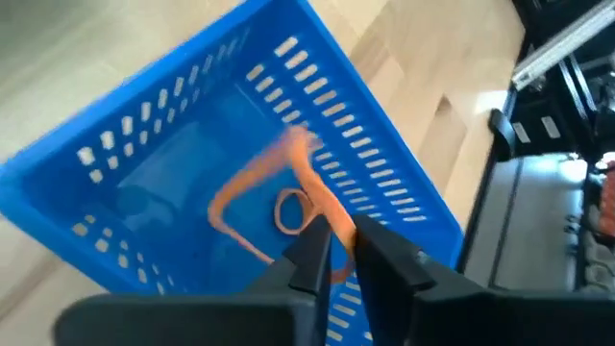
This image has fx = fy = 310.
<question>how much to nudge the hand left or right for the blue basket @ <110, 186>
1. right 88 millimeters 2. left 88 millimeters</question>
<answer>2.</answer>
